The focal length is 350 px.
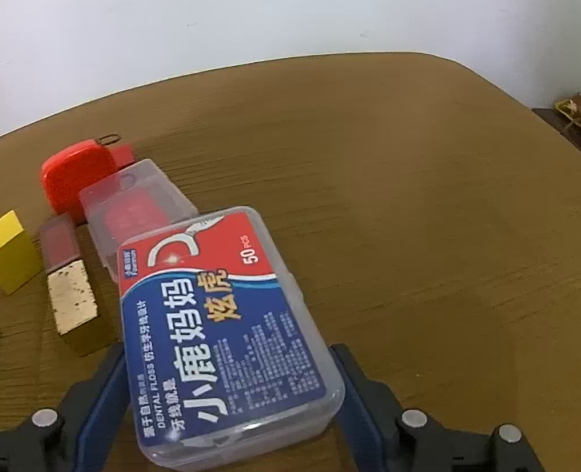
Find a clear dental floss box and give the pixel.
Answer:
[218,344]

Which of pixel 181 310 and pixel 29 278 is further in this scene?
pixel 29 278

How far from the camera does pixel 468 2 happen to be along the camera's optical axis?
42.4cm

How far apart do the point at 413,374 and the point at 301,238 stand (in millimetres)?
89

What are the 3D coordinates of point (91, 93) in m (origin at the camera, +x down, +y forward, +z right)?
(-0.183, 0.365, -0.240)

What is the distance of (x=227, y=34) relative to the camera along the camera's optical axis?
0.377 meters

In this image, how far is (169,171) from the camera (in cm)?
23.2

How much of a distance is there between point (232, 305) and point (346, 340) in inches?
2.45

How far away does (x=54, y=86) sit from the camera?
0.337 metres

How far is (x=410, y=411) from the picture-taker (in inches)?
3.06

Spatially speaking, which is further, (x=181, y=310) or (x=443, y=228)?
(x=443, y=228)

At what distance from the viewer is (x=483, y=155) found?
0.240m

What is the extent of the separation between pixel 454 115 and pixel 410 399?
0.841 feet

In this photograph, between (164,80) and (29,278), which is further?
(164,80)

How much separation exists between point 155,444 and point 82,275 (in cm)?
9.3

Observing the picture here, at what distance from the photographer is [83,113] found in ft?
1.075

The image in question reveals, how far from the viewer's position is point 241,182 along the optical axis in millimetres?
220

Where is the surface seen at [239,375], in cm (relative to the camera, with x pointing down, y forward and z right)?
(3.6, 8.7, -1.3)
